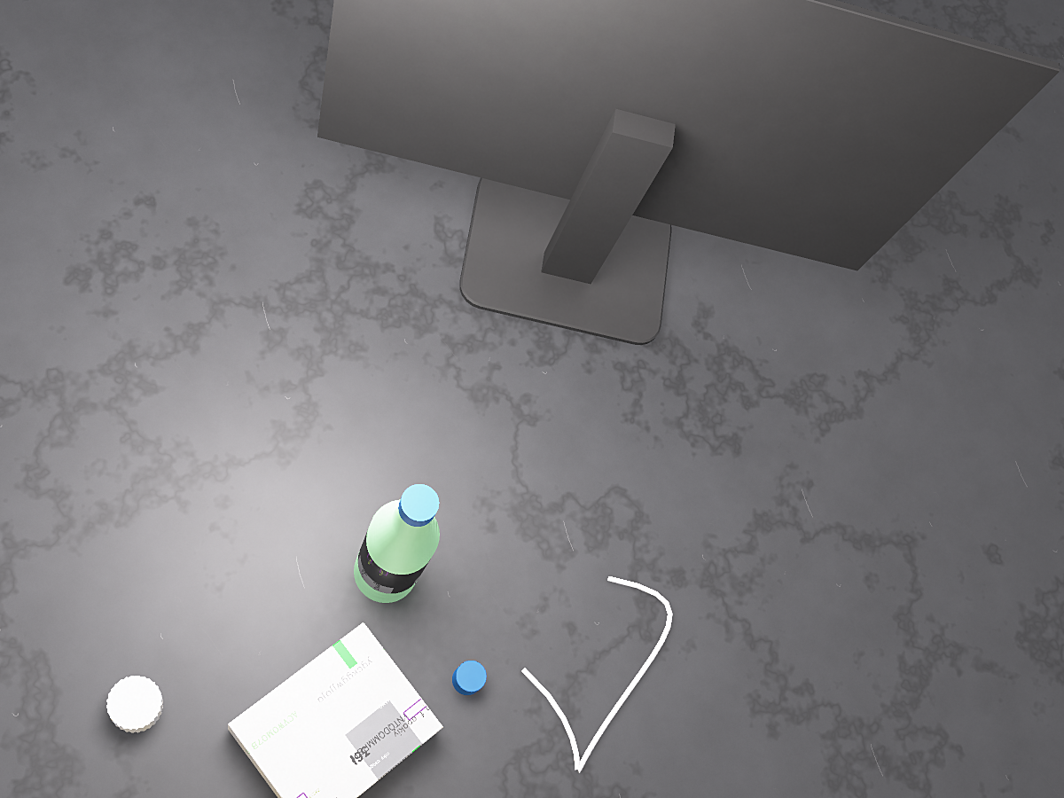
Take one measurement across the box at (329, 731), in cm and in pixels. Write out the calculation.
Real span: about 14.6 cm
Opposite edges: (265, 780), (404, 676)
Apparent span = sqrt((404 - 265)^2 + (780 - 676)^2) = 174 px
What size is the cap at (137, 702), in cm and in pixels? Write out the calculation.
Real span: about 4.5 cm
Opposite edges: (108, 713), (161, 695)
Apparent span = sqrt((161 - 108)^2 + (713 - 695)^2) = 56 px
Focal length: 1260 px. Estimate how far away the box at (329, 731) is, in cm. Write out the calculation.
Depth = focal length * real span / apparent span = 1260 * 14.6 / 174 = 105.7 cm
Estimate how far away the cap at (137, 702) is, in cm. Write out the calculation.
Depth = focal length * real span / apparent span = 1260 * 4.5 / 56 = 101.2 cm
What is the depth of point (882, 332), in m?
1.417
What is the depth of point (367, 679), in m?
1.116
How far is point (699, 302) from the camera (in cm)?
137.6
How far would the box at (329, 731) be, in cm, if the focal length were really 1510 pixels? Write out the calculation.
Depth = focal length * real span / apparent span = 1510 * 14.6 / 174 = 126.7 cm
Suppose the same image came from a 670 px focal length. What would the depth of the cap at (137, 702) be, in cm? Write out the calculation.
Depth = focal length * real span / apparent span = 670 * 4.5 / 56 = 53.8 cm
